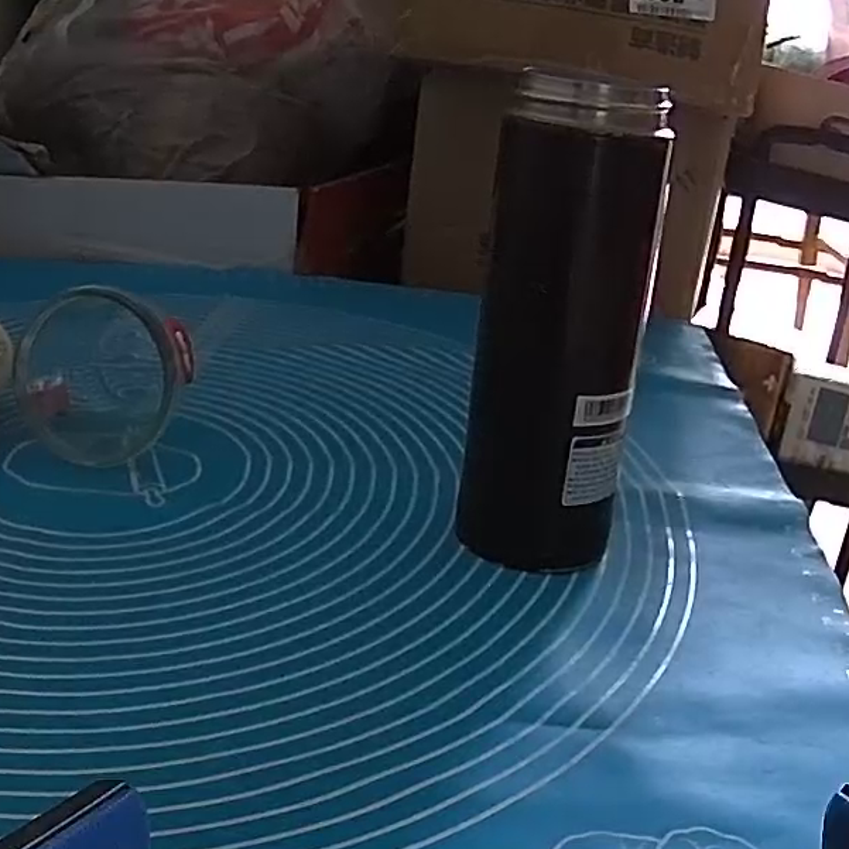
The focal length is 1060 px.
Question: Which way must the camera pan, left or right, for the tall black flask to arrive at the middle of the frame?
Answer: right

Question: If you stood in front of the camera, facing it, which way, left or right, would you turn your head to look straight at the tall black flask?
Answer: left

